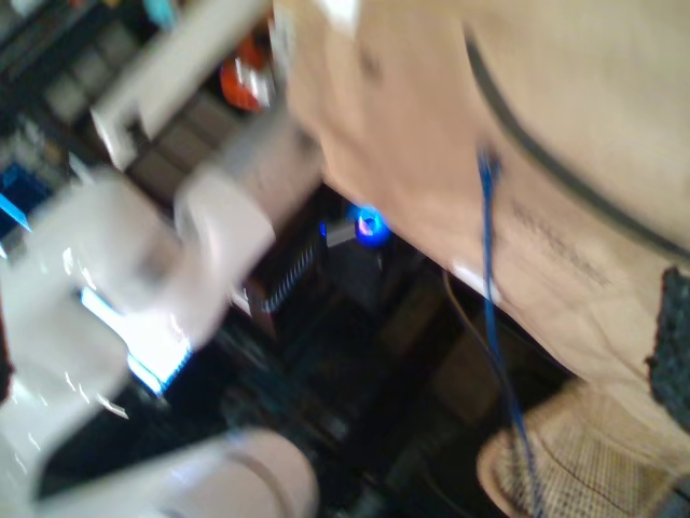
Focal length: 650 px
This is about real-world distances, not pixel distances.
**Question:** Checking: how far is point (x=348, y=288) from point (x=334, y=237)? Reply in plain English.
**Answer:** I'd say 26 cm.

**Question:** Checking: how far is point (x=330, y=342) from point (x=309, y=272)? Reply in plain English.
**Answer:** I'd say 95 cm.

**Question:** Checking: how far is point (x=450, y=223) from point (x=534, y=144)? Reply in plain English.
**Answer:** I'd say 17 cm.

